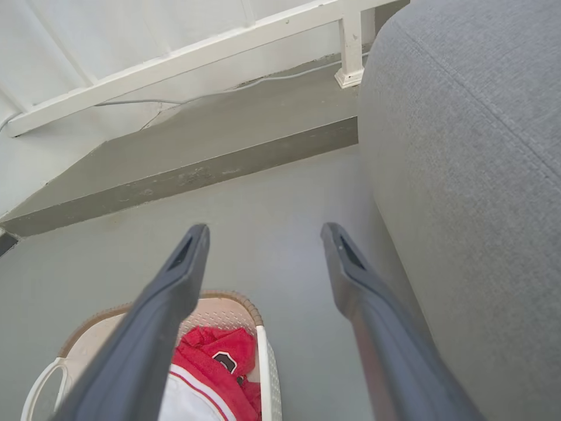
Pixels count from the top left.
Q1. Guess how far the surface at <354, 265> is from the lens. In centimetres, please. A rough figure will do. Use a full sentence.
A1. The surface at <354, 265> has a depth from the camera of 9 centimeters.

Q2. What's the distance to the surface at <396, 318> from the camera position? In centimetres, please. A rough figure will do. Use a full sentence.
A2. The surface at <396, 318> has a depth from the camera of 7 centimeters.

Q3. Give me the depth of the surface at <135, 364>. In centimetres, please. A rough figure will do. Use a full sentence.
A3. Measured from the camera, the surface at <135, 364> is 6 centimeters away.

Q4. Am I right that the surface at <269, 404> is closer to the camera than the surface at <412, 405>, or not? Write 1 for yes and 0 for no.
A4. 0

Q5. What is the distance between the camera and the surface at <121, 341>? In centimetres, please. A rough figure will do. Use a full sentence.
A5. The surface at <121, 341> is at a depth of 6 centimeters.

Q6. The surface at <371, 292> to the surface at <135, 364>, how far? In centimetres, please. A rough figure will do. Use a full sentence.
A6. The Euclidean distance from the surface at <371, 292> to the surface at <135, 364> measures 6 centimeters.

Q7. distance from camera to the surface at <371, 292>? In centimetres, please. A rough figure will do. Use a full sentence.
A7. From the lens, the surface at <371, 292> is about 8 centimeters away.

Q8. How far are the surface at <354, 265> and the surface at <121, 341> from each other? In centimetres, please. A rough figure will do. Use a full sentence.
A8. A string stretched from the surface at <354, 265> to the surface at <121, 341> would measure 6 centimeters.

